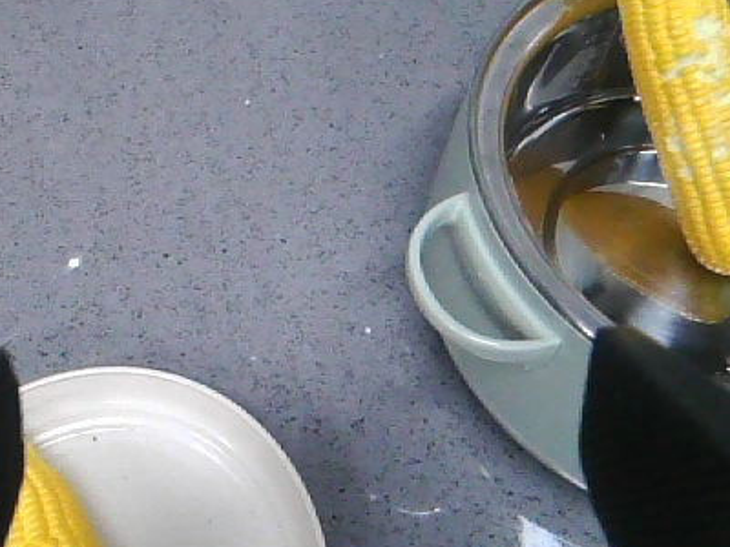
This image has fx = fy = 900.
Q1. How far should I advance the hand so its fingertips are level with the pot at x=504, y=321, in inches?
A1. 7.9

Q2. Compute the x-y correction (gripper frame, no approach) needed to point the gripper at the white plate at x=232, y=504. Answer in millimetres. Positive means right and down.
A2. (-25, 200)

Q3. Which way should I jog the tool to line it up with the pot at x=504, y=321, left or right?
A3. right

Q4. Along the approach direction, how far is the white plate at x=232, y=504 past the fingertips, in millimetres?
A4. 203

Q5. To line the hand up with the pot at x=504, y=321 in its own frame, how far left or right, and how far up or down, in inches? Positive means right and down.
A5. (3.2, 4.3)

